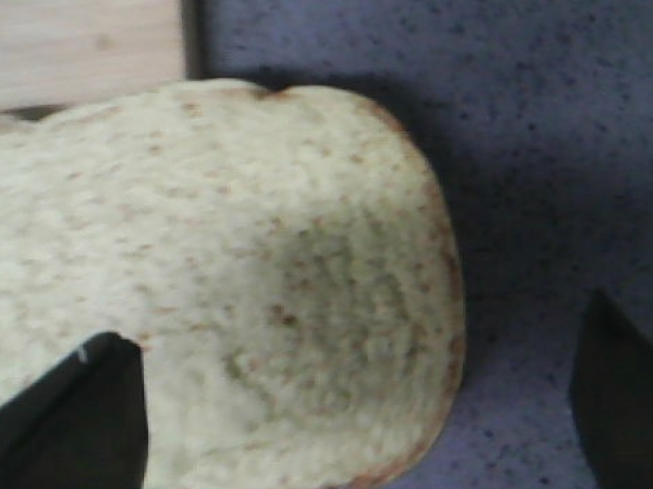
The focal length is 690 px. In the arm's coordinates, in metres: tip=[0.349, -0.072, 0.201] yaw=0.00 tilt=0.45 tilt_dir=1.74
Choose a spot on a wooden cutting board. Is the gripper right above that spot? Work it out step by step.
Wooden cutting board: pixel (38, 3)
Going straight down, the gripper lands at: (376, 331)
Gap right in the image: about -0.099 m
Gap up in the image: about 0.096 m
Image right, in the arm's axes = (cos(yaw), sin(yaw)) = (cos(0.00), sin(0.00)) = (1.000, 0.000)
Image up, in the arm's axes = (-sin(yaw), cos(yaw)) = (0.000, 1.000)
Move = gap right * image right + gap up * image up = -0.099 * (1.000, 0.000) + 0.096 * (0.000, 1.000) = (-0.099, 0.096) m
Target = tip + move = (0.349, -0.072) + (-0.099, 0.096) = (0.250, 0.024) m
Length of the move = sqrt((-0.099)^2 + 0.096^2) = 0.138 m
Lined up (within 0.02 m)? 0.138 >= 0.02, so no
